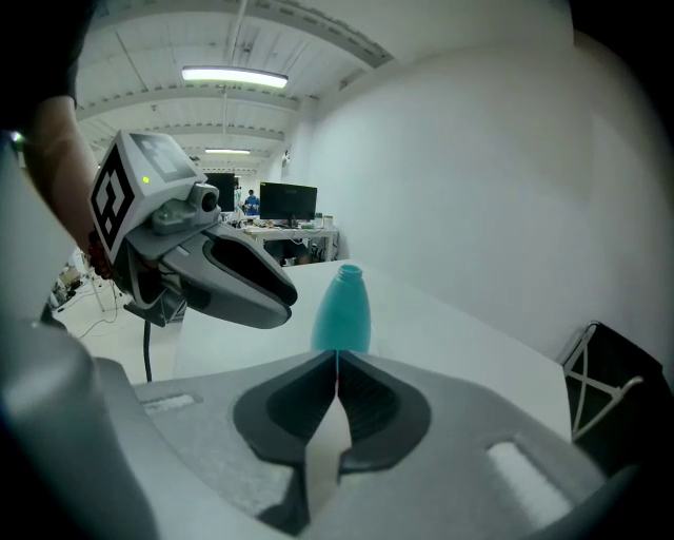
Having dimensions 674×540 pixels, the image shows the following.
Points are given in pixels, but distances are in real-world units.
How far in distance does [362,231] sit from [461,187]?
0.973m

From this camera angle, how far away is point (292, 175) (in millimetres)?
2399

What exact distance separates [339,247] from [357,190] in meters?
0.701

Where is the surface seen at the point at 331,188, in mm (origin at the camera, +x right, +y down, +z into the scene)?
(-100, -1072, 1914)

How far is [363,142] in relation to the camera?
4.476ft

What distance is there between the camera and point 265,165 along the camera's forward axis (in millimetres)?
4196

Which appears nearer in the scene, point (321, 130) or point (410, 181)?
point (410, 181)

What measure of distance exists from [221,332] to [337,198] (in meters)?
1.911

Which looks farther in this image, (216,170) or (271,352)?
(216,170)

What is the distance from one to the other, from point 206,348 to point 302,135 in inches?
117.51

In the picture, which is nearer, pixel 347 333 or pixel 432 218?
pixel 347 333

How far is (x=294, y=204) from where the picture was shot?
5.130 ft

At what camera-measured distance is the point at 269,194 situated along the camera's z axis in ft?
4.540

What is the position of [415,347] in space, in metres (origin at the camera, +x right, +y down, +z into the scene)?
(0.136, 0.136, 0.252)

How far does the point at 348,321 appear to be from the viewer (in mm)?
156

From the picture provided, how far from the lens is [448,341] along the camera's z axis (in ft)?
0.875

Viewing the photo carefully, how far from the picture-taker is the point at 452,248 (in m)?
0.938

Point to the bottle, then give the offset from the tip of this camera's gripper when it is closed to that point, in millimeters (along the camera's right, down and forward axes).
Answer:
(342, 311), offset (11, -13, 50)
